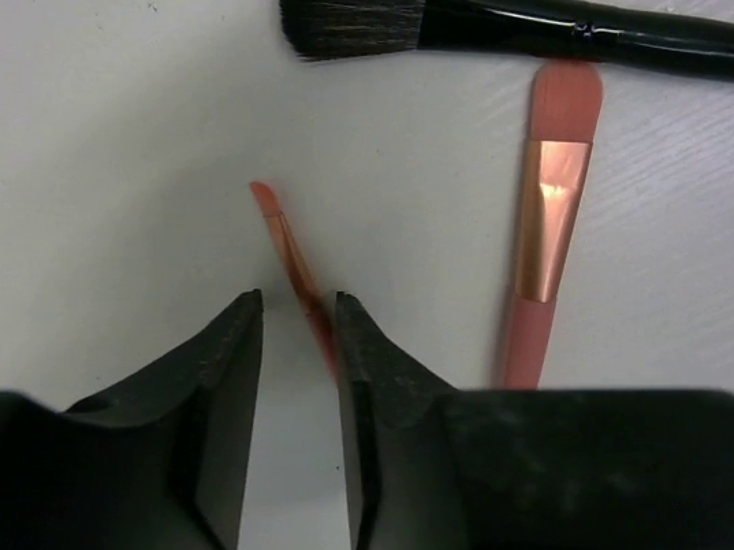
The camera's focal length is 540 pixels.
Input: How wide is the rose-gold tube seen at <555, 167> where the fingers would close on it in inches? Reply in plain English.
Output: In reality, the rose-gold tube seen at <555, 167> is 0.5 inches wide.
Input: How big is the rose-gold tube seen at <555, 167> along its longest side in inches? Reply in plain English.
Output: The real-world length of the rose-gold tube seen at <555, 167> comes to approximately 1.6 inches.
